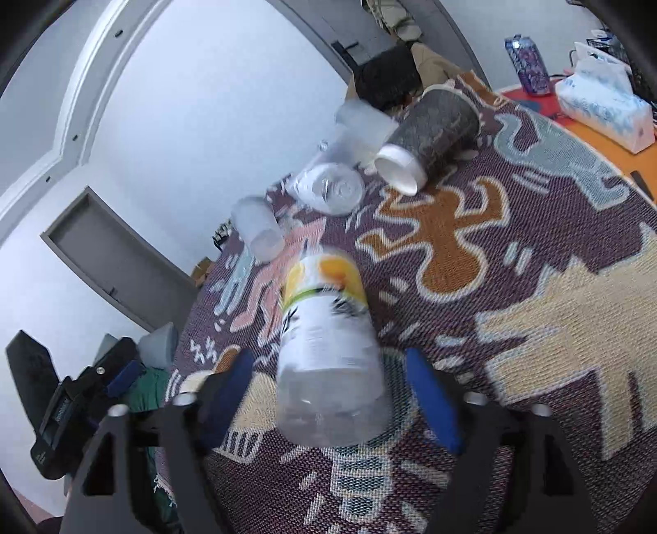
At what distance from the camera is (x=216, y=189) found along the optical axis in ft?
6.453

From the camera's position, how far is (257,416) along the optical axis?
0.209 meters

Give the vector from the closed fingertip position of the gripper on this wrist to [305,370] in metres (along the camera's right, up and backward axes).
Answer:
(-0.012, -0.006, 0.013)

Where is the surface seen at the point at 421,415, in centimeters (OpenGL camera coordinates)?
(5.7, -8.1, -13.0)

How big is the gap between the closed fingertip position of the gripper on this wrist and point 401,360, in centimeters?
6.2

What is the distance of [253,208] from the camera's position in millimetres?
426

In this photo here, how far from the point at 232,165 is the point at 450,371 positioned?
2.121 metres

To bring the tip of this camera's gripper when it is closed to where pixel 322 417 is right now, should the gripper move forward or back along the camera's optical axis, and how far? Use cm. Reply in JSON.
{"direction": "back", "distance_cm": 1.9}

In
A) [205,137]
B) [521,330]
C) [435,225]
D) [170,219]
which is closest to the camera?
[521,330]

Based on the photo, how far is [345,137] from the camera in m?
0.378

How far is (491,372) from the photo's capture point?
4.61 inches

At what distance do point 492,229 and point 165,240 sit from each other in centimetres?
310.5

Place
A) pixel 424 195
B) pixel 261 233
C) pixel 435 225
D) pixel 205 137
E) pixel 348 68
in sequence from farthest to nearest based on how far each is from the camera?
pixel 205 137 > pixel 348 68 > pixel 261 233 > pixel 424 195 > pixel 435 225

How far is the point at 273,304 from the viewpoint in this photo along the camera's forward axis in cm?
30.8

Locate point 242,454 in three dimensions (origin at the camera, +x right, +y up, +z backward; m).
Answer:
(-0.081, -0.164, -0.188)

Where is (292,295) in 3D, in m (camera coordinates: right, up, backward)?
(-0.024, -0.010, -0.173)

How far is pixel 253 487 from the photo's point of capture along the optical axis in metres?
0.157

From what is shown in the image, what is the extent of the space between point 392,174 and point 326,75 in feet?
5.140

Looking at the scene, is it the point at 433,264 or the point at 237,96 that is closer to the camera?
the point at 433,264

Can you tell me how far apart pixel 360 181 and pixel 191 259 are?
2885 mm

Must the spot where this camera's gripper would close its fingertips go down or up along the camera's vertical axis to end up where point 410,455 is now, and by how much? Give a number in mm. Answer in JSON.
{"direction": "down", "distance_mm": 66}

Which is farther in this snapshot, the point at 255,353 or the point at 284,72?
the point at 284,72

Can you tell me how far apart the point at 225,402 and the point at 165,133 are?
93.44 inches

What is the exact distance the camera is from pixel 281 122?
152.2 cm

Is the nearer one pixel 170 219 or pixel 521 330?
pixel 521 330

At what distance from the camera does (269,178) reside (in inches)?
74.03

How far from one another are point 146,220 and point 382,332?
10.006ft
